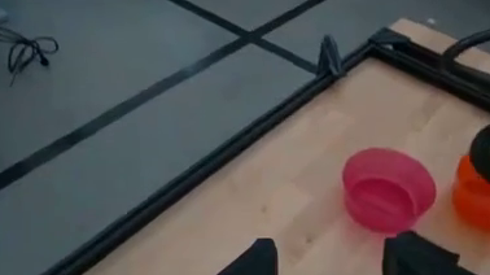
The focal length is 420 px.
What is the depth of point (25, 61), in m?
1.848
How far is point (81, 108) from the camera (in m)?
1.701
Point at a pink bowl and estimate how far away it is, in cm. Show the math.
Position in the image: (386, 180)
Edge pixels: (344, 170), (425, 210)
Size in the image = sqrt((425 - 344)^2 + (210 - 170)^2) = 90 px
Actual size: about 11.8 cm
Depth = focal length * actual size / size in the image = 420 * 11.8 / 90 = 55.1 cm
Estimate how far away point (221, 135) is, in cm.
165.7
